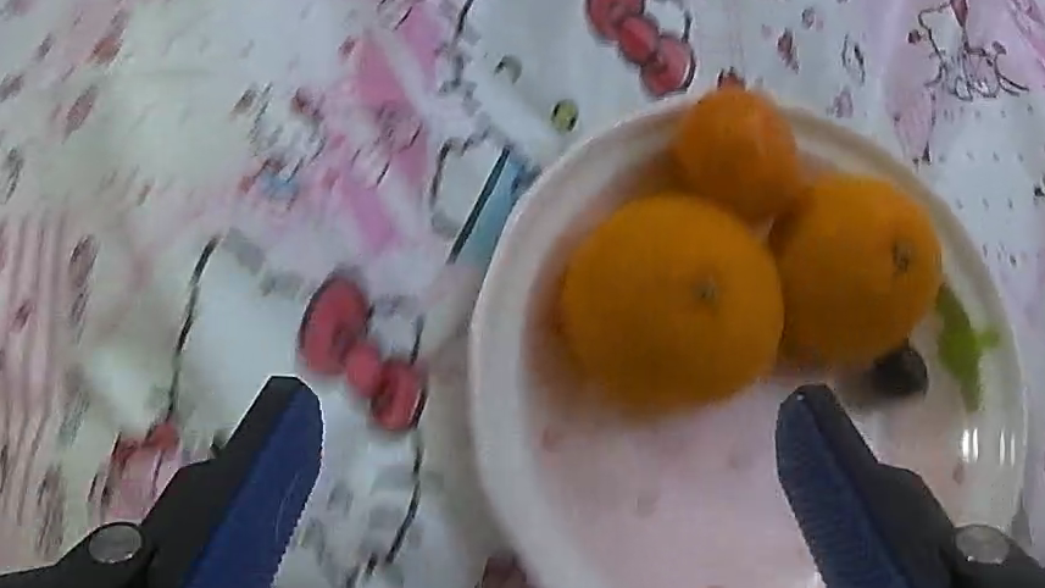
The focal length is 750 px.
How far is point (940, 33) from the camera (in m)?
0.300
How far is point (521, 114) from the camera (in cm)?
25.1
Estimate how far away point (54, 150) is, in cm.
21.3
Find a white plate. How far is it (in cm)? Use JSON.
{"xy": [652, 530], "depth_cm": 21.1}
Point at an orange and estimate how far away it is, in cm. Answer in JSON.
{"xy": [673, 315], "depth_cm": 19.0}
